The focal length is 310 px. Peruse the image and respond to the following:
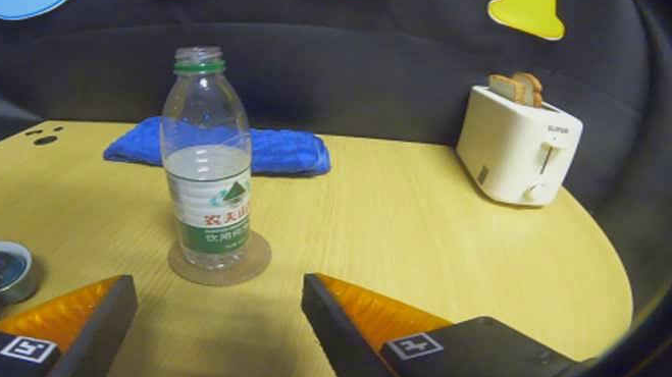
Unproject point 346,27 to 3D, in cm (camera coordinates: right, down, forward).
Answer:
(4.3, -28.2, 42.5)

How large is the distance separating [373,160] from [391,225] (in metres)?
0.171

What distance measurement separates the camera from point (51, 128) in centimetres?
43.2

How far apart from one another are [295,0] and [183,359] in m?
0.515

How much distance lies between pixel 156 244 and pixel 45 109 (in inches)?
22.51

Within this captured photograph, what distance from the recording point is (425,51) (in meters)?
0.455

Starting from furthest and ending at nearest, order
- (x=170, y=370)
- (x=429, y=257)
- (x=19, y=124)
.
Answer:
(x=19, y=124), (x=429, y=257), (x=170, y=370)

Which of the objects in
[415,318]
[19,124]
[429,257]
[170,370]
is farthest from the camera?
[19,124]

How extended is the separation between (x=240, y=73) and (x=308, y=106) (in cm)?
13.7

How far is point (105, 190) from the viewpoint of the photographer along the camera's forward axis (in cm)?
30.9

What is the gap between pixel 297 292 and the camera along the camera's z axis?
248 mm

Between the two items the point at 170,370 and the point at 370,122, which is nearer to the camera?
the point at 170,370

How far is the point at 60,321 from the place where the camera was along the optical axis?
65mm

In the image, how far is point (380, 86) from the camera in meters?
0.511

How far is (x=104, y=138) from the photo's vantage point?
1.418ft

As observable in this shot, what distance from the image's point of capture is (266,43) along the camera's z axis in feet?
1.435

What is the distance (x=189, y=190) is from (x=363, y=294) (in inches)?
5.94

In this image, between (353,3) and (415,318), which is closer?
(415,318)

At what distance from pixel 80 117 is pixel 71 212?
0.391 meters

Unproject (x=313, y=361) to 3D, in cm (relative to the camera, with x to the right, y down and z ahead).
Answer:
(-0.2, 14.1, 19.2)

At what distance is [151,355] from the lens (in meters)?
0.159

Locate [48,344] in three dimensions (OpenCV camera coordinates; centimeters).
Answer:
(-7.5, 5.5, 4.7)
